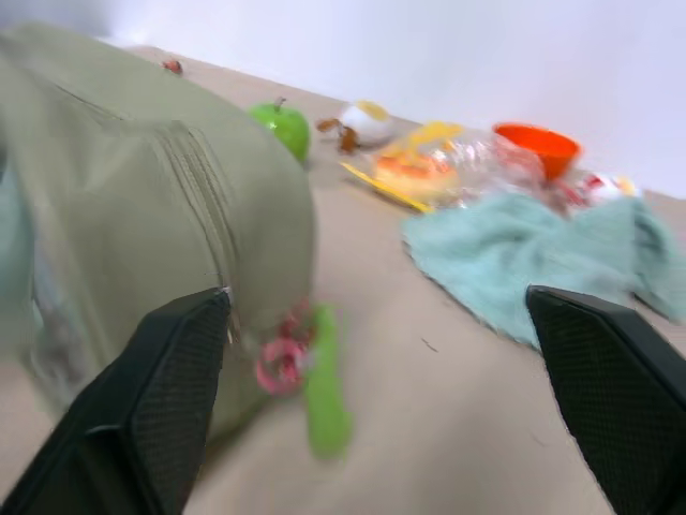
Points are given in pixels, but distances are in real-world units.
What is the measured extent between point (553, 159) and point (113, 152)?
17.51 inches

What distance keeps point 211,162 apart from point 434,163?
0.31 meters

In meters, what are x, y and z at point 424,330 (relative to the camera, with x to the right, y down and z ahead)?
(0.060, 0.050, 0.289)

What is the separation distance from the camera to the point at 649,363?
64mm

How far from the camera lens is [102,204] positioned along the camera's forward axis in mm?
128

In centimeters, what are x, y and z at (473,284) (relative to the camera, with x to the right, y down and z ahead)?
(10.7, 2.1, 33.0)

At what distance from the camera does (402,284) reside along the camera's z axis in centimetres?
33.0

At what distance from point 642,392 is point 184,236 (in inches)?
4.91

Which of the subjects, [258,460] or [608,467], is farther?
[258,460]

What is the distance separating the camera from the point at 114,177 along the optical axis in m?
0.13

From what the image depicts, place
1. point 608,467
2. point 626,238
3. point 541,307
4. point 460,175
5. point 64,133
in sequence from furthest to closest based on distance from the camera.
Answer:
point 460,175, point 626,238, point 64,133, point 541,307, point 608,467

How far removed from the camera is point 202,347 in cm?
8.1

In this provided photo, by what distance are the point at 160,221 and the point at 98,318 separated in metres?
0.04

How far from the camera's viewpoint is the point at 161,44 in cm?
85.7

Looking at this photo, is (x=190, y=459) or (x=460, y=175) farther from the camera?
(x=460, y=175)

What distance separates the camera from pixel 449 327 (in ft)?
0.96

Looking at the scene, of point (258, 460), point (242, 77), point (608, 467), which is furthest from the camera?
point (242, 77)

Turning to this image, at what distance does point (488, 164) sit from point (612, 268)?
0.15 metres

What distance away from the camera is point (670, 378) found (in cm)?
6.1

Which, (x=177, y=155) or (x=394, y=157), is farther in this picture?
(x=394, y=157)

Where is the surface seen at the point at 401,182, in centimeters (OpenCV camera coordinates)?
(6.4, -7.4, 42.0)

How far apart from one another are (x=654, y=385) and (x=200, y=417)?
0.247 ft

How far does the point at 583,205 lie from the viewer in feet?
1.47
